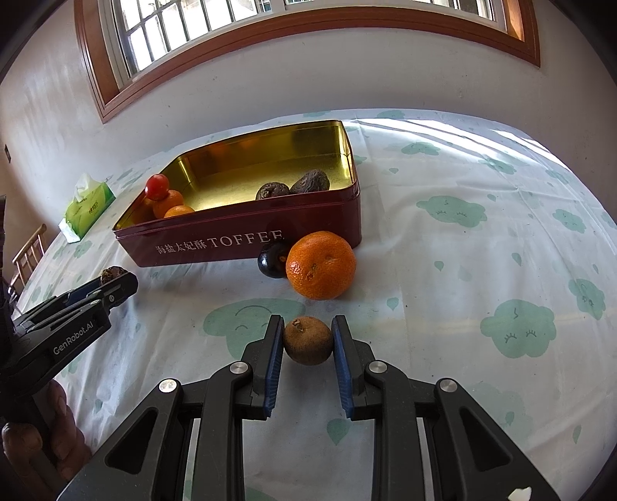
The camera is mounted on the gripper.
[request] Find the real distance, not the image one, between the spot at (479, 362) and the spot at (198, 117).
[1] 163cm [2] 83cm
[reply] [2] 83cm
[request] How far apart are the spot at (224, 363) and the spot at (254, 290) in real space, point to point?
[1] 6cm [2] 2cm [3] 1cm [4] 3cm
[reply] [1] 6cm
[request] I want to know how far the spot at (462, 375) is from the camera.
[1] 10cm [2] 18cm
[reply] [1] 10cm
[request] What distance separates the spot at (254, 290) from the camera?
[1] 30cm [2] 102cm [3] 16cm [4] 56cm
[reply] [3] 16cm
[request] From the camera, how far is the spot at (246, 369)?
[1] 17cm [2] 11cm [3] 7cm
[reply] [3] 7cm
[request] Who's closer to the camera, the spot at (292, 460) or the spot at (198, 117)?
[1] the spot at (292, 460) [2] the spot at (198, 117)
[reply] [1] the spot at (292, 460)
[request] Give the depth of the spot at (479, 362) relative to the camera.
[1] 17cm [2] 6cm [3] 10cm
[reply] [3] 10cm
